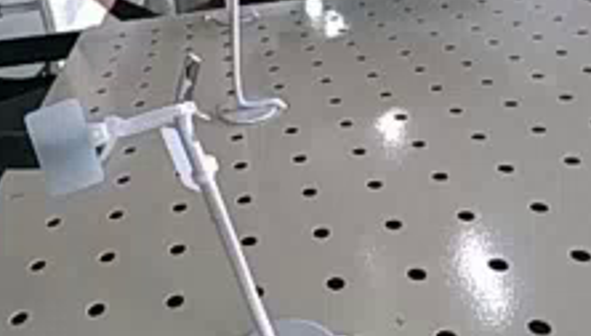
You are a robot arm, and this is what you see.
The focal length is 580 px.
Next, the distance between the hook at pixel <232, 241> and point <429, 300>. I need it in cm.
8.2
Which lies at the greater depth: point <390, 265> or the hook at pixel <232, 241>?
point <390, 265>
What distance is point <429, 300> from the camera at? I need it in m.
0.205
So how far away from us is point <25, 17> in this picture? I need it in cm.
145.0
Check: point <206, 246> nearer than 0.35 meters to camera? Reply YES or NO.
YES
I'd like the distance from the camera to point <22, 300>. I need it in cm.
21.1
